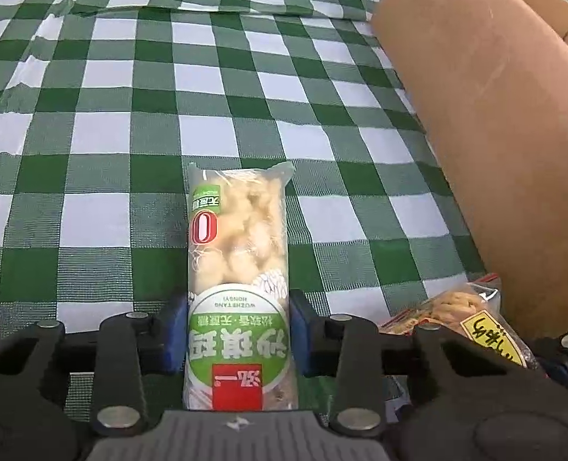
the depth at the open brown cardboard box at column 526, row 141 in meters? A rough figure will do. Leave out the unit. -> 0.21
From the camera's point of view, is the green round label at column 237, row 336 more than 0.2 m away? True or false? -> False.
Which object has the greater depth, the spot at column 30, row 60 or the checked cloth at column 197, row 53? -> checked cloth at column 197, row 53
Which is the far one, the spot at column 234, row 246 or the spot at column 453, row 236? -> spot at column 453, row 236
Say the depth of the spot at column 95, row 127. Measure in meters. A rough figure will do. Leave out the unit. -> 0.21
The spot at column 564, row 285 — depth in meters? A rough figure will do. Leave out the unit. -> 0.18
